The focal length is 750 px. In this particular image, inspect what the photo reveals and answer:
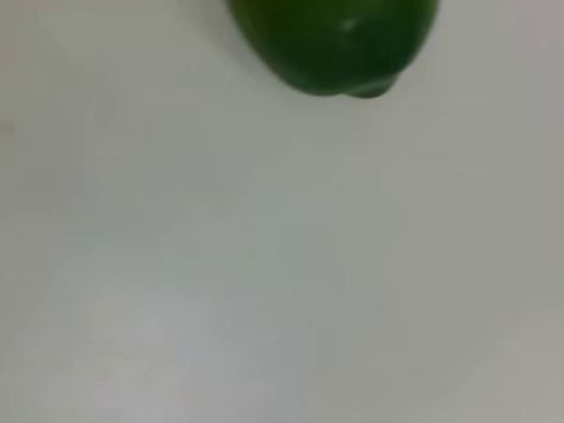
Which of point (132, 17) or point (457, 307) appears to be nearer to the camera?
point (132, 17)

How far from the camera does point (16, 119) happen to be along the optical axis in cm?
25.9

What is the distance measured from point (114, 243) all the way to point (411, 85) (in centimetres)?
12.8

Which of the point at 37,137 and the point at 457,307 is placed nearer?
the point at 37,137

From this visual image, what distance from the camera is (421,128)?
0.986ft

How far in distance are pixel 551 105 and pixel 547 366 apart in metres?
0.117

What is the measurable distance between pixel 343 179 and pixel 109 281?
0.322 feet

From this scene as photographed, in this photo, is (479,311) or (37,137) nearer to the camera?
(37,137)

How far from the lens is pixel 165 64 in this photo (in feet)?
0.881

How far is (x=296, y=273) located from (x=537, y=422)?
141 millimetres

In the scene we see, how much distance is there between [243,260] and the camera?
0.293 meters

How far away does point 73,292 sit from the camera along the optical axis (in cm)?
27.8

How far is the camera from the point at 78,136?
266mm

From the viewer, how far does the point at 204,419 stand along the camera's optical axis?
305mm

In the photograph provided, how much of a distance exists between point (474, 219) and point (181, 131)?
0.419ft

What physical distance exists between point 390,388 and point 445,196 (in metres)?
0.086

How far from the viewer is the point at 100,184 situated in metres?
0.272

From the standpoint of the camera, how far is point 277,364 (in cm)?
30.8

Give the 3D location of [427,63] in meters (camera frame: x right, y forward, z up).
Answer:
(0.056, 0.295, 0.057)

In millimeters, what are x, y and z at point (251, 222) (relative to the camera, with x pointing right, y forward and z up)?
(-12, 291, -4)

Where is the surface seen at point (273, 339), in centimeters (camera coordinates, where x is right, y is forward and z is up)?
(-0.3, 30.5, -5.2)
